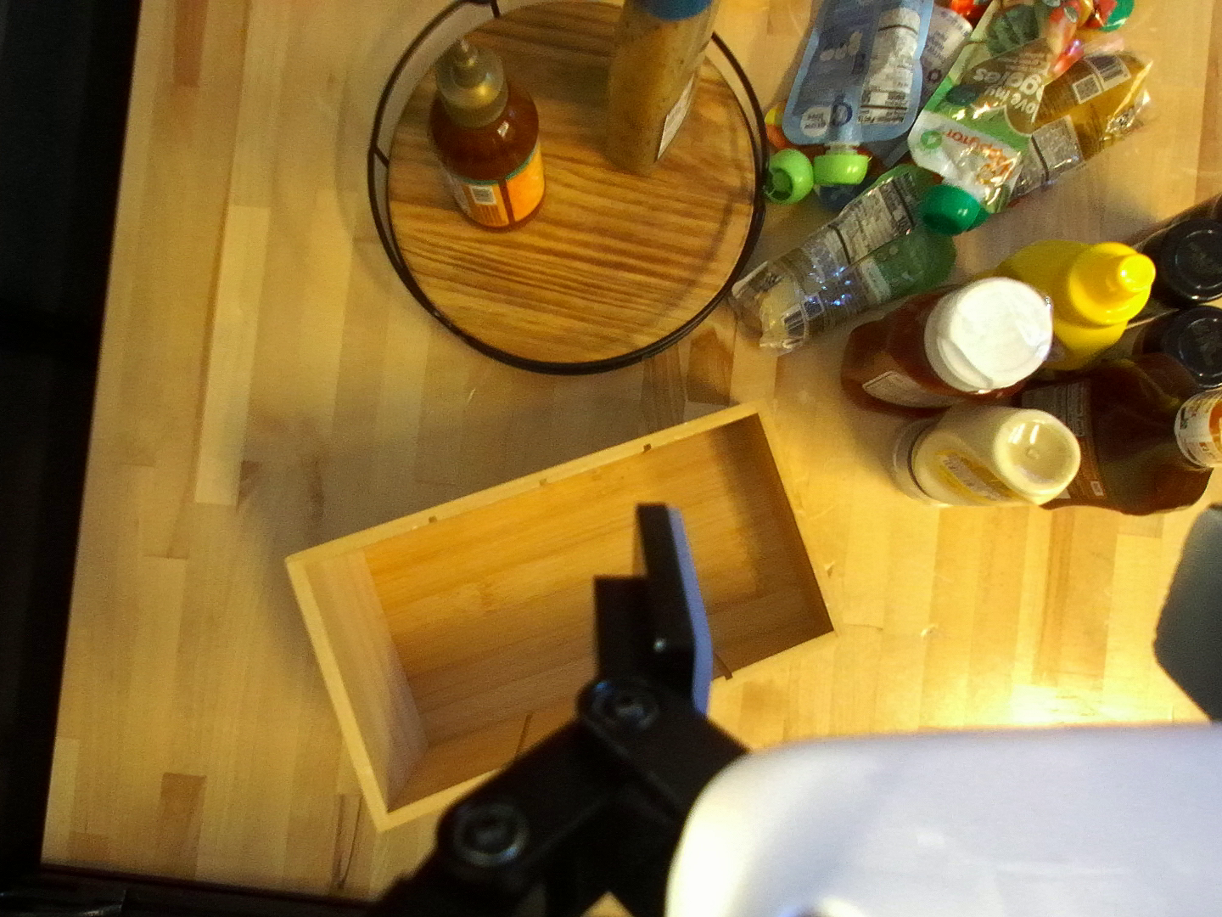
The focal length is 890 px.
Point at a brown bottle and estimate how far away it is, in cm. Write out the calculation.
Location: (484, 113)
Endpoints: (432, 139), (538, 128)
Size in the image = sqrt((538 - 432)**2 + (139 - 128)**2) = 107 px
Actual size ~ 5.3 cm
Depth = focal length * actual size / size in the image = 890 * 5.3 / 107 = 44.1 cm
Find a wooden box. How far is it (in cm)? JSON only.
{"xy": [450, 593], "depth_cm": 56.2}
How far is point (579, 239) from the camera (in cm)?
55.1
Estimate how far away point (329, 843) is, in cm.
57.2
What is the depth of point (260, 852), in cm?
57.3
